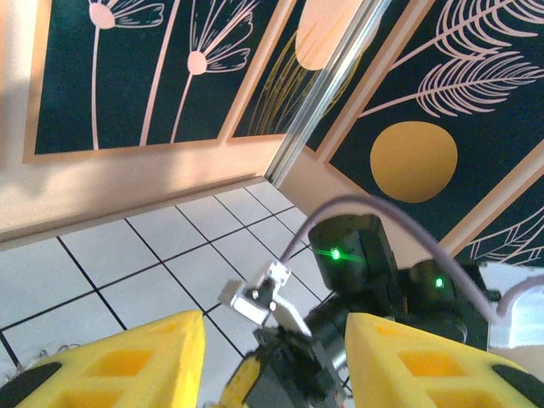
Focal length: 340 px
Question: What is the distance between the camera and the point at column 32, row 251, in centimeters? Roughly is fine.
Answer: 41

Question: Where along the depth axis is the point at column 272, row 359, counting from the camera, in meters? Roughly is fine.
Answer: 0.28

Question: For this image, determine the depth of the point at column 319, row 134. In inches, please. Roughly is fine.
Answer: 33

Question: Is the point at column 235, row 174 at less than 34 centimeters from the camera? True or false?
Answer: False

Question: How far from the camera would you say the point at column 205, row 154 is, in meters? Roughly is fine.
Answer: 0.63

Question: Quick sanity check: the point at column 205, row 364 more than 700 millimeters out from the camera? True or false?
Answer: False

